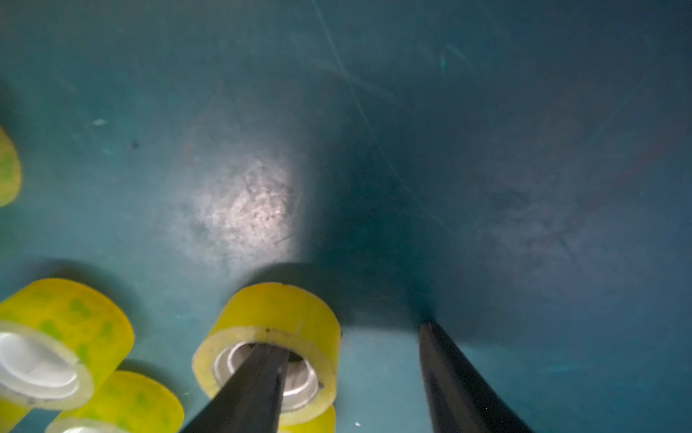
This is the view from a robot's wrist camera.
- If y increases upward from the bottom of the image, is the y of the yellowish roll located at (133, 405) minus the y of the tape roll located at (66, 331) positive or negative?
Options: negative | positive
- negative
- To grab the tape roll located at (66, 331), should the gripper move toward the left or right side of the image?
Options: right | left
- left
